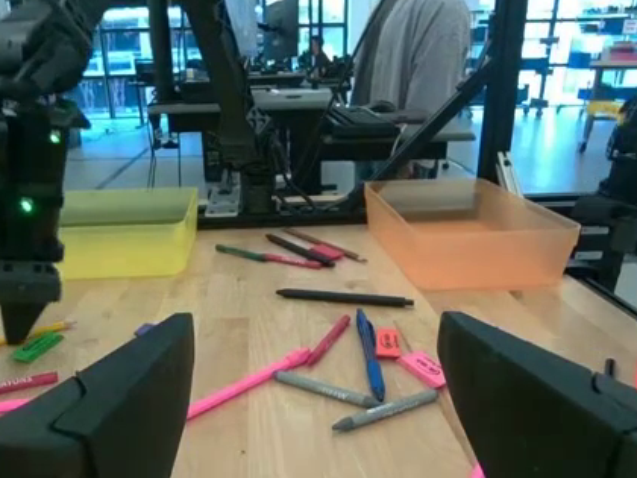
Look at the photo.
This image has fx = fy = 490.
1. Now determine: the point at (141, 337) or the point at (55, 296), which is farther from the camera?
The point at (55, 296).
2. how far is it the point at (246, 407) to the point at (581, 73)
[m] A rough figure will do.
About 4.69m.
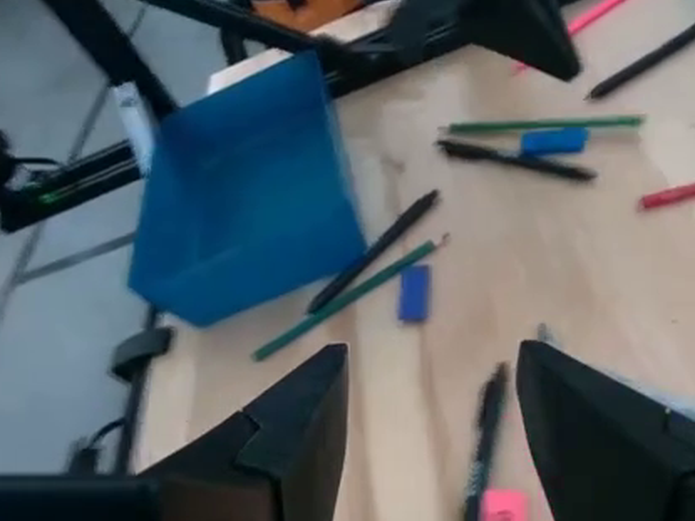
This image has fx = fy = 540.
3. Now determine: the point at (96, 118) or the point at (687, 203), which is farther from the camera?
The point at (96, 118).
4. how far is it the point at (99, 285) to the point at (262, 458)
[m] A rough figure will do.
About 2.28m.
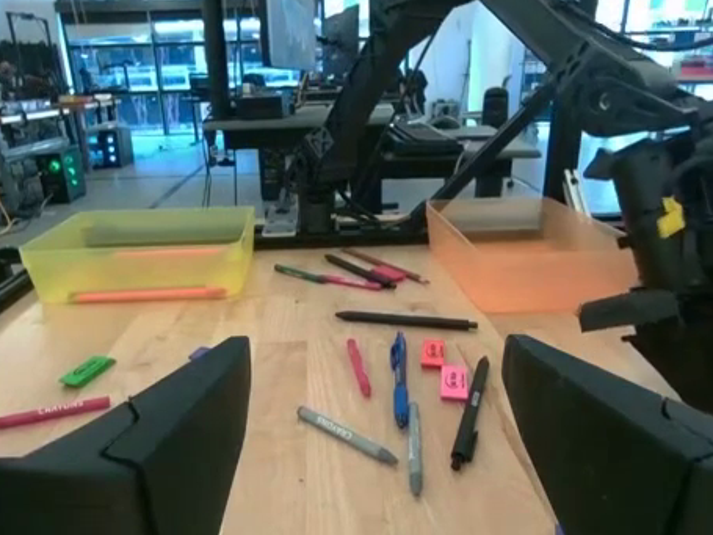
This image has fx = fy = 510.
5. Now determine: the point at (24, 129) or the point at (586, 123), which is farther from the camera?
The point at (24, 129).
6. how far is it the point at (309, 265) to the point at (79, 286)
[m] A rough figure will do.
About 0.28m.
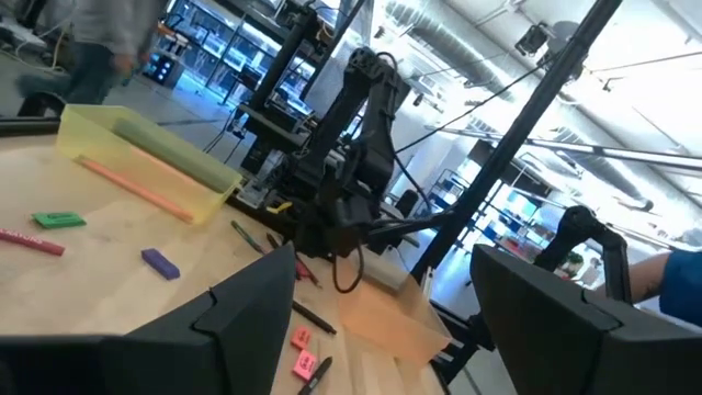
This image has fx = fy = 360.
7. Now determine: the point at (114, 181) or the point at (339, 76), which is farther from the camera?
The point at (339, 76).
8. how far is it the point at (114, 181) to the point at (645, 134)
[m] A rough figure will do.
About 5.43m.
